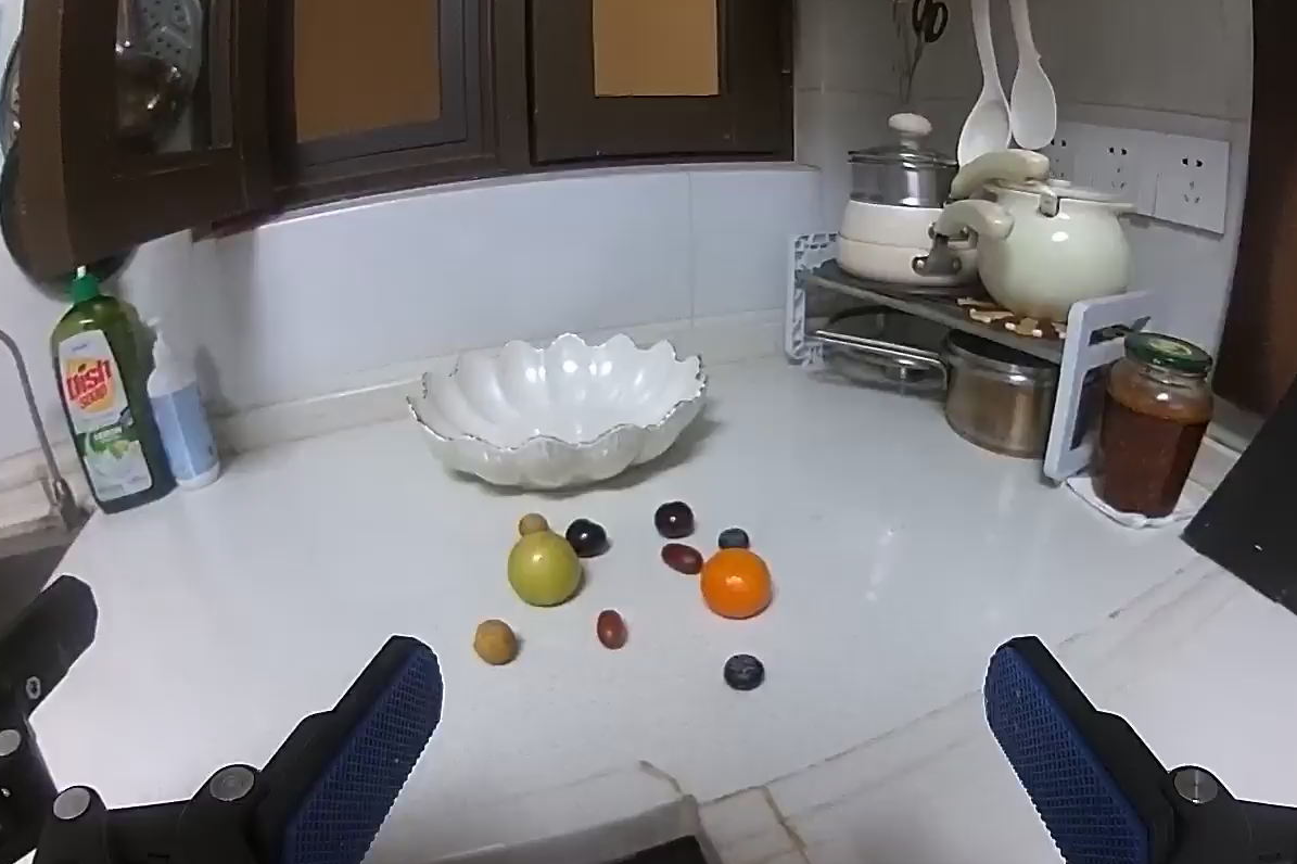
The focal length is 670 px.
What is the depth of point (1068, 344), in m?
0.486
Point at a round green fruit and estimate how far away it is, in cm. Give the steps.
Location: (543, 569)
Edge pixels: (516, 542), (570, 596)
Size in the image = √((570 - 516)² + (596 - 542)²) = 76 px
Actual size ≈ 4.9 cm
Depth = focal length · actual size / size in the image = 670 · 4.9 / 76 = 43.2 cm
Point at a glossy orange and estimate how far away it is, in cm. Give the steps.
Location: (736, 579)
Edge pixels: (700, 583), (771, 583)
Size in the image = 771 - 700 = 71 px
Actual size ≈ 4.4 cm
Depth = focal length · actual size / size in the image = 670 · 4.4 / 71 = 41.5 cm
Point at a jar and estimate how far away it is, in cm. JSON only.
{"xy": [1158, 388], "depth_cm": 45.5}
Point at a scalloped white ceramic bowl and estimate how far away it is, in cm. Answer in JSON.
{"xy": [568, 413], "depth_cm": 70.0}
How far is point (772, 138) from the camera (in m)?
0.847
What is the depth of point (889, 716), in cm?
33.1
